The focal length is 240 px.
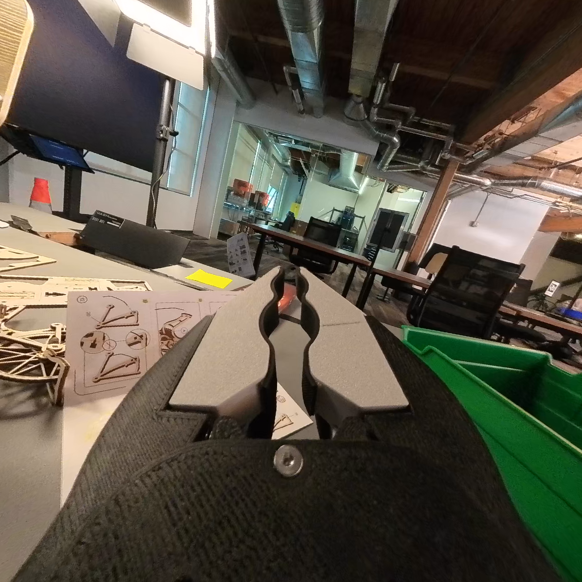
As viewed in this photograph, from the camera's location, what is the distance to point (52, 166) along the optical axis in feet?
7.940

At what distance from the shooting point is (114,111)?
1.554 metres

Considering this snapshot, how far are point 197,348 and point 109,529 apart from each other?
46 millimetres

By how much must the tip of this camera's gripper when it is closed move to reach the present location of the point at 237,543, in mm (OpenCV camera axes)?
(-9, 55, -113)

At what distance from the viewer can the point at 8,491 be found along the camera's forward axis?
0.119 metres

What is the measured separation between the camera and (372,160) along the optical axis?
473.6 cm

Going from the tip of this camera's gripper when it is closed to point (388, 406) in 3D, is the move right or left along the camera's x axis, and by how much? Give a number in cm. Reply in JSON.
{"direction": "right", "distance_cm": 2.6}

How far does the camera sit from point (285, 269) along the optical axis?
4.204 metres

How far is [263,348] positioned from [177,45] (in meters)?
0.860

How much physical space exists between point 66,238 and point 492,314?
7.389ft

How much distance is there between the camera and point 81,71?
4.358 ft

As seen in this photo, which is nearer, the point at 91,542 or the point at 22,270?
the point at 91,542

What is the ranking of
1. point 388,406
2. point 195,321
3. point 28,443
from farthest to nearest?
point 195,321, point 28,443, point 388,406

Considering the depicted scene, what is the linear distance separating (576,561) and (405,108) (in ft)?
16.498

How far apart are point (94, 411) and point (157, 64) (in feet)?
2.654

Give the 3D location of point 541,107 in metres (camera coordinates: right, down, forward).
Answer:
(3.331, -2.445, 3.247)

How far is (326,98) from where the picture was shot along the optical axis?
4.422 meters

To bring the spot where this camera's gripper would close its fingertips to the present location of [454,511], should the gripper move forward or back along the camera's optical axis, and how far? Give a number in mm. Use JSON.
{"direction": "back", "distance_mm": 110}

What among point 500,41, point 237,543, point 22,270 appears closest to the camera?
point 237,543

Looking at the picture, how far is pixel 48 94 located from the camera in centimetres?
122.9

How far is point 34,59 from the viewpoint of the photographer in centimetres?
114.4

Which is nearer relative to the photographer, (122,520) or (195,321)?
(122,520)

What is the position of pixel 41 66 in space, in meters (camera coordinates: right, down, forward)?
(-1.201, -1.081, 1.178)

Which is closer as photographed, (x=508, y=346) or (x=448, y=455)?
(x=448, y=455)

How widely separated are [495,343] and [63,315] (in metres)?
0.456

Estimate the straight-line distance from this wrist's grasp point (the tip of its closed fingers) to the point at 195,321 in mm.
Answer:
139

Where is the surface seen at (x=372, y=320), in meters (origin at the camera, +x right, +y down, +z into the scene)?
(0.031, 0.011, 0.094)
